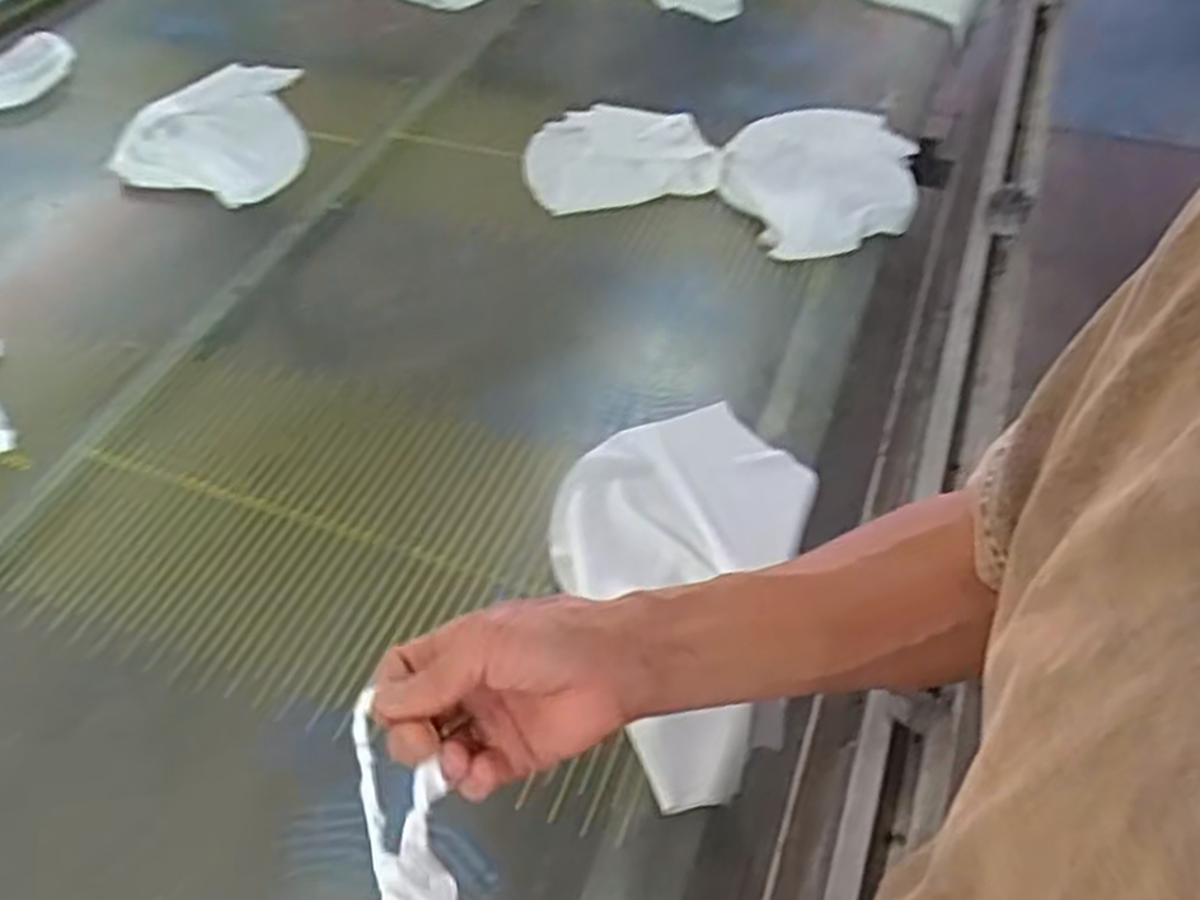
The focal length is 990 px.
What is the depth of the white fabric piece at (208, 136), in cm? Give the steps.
Edges: (111, 152), (310, 152)
Real size ≈ 20.7 cm
Apparent size = 310 - 111 = 199 px
Distance = focal length * real size / apparent size = 990 * 20.7 / 199 = 103.0 cm
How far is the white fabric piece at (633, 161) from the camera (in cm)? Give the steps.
Edges: (524, 180), (718, 151)
Real size ≈ 20.0 cm
Apparent size = sqrt((718 - 524)^2 + (180 - 151)^2) = 196 px
Distance = focal length * real size / apparent size = 990 * 20.0 / 196 = 101.0 cm
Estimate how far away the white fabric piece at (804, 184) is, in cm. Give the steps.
Edges: (716, 188), (917, 188)
Real size ≈ 20.0 cm
Apparent size = 917 - 716 = 201 px
Distance = focal length * real size / apparent size = 990 * 20.0 / 201 = 98.5 cm
